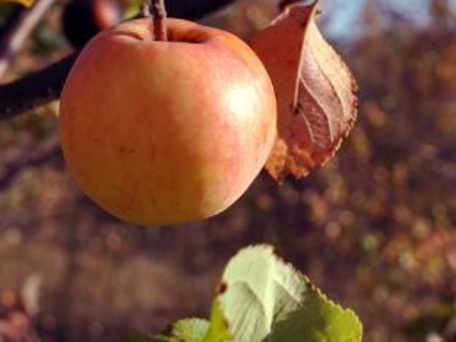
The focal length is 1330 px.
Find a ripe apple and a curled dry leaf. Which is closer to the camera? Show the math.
Ripe apple: pixel (165, 122), depth ≈ 39.0 cm
Curled dry leaf: pixel (306, 92), depth ≈ 44.6 cm
Depths: 39.0 < 44.6
Answer: ripe apple
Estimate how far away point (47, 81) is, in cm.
47.2
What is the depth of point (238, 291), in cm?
34.5
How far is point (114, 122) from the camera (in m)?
0.388
